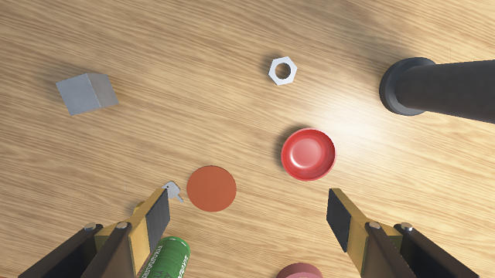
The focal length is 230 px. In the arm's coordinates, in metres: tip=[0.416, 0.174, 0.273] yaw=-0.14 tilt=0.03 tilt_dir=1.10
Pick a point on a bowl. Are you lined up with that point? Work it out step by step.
Bowl: at (308, 154)
Going straight down, the gripper lands at: (246, 130)
Error right in the picture ≈ 0.107 m
Error up in the picture ≈ -0.042 m
Picture right, in the arm's axes = (cos(yaw), sin(yaw)) = (cos(-0.14), sin(-0.14)) = (0.990, -0.140)
Picture up, in the arm's axes = (-sin(yaw), cos(yaw)) = (0.140, 0.990)
Move = error right · picture right + error up · picture up = 0.107 · (0.990, -0.140) + (-0.042) · (0.140, 0.990) = (0.100, -0.057) m
Goal = tip + move = (0.416, 0.174) + (0.100, -0.057) = (0.516, 0.117) m
Length of the move = √(0.100² + (-0.057)²) = 0.115 m
Lined up (within 0.02 m)? 0.115 ≥ 0.02, so no
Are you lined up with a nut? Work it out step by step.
Nut: at (289, 66)
Going straight down, the gripper lands at: (246, 130)
Error right in the picture ≈ 0.065 m
Error up in the picture ≈ 0.102 m
Picture right, in the arm's axes = (cos(yaw), sin(yaw)) = (cos(-0.14), sin(-0.14)) = (0.990, -0.140)
Picture up, in the arm's axes = (-sin(yaw), cos(yaw)) = (0.140, 0.990)
Move = error right · picture right + error up · picture up = 0.065 · (0.990, -0.140) + 0.102 · (0.140, 0.990) = (0.079, 0.092) m
Goal = tip + move = (0.416, 0.174) + (0.079, 0.092) = (0.495, 0.266) m
Length of the move = √(0.079² + 0.092²) = 0.121 m
Lined up (within 0.02 m)? 0.121 ≥ 0.02, so no
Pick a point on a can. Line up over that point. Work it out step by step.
Can: at (168, 259)
Going straight down, the gripper lands at: (246, 130)
Error right in the picture ≈ -0.129 m
Error up in the picture ≈ -0.201 m
Picture right, in the arm's axes = (cos(yaw), sin(yaw)) = (cos(-0.14), sin(-0.14)) = (0.990, -0.140)
Picture up, in the arm's axes = (-sin(yaw), cos(yaw)) = (0.140, 0.990)
Move = error right · picture right + error up · picture up = -0.129 · (0.990, -0.140) + (-0.201) · (0.140, 0.990) = (-0.156, -0.181) m
Goal = tip + move = (0.416, 0.174) + (-0.156, -0.181) = (0.260, -0.007) m
Length of the move = √((-0.156)² + (-0.181)²) = 0.239 m
Lined up to begin with (within 0.02 m)? 0.239 ≥ 0.02, so no
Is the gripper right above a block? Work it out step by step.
Block: at (87, 93)
Going straight down, the gripper lands at: (246, 130)
Error right in the picture ≈ -0.224 m
Error up in the picture ≈ 0.065 m
Picture right, in the arm's axes = (cos(yaw), sin(yaw)) = (cos(-0.14), sin(-0.14)) = (0.990, -0.140)
Picture up, in the arm's axes = (-sin(yaw), cos(yaw)) = (0.140, 0.990)
Move = error right · picture right + error up · picture up = -0.224 · (0.990, -0.140) + 0.065 · (0.140, 0.990) = (-0.213, 0.096) m
Goal = tip + move = (0.416, 0.174) + (-0.213, 0.096) = (0.203, 0.270) m
Length of the move = √((-0.213)² + 0.096²) = 0.234 m
Lined up (within 0.02 m)? 0.234 ≥ 0.02, so no
